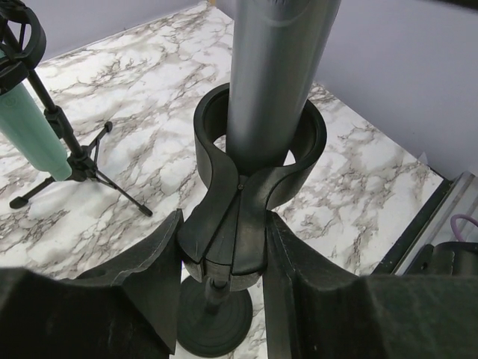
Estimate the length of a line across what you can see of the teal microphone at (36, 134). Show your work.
Real span ≈ 3.1 cm
Edge pixels: (16, 148), (49, 126)
Span in the image = √((49 − 16)² + (148 − 126)²) = 40 px
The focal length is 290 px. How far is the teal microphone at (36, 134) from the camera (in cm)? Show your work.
Depth = focal length × real span ÷ span in the image = 290 × 3.1 ÷ 40 = 22.5 cm
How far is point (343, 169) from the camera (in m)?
0.545
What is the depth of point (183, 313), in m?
0.376
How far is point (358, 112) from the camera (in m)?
0.661
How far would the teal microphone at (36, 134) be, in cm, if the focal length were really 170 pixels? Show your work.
Depth = focal length × real span ÷ span in the image = 170 × 3.1 ÷ 40 = 13.2 cm
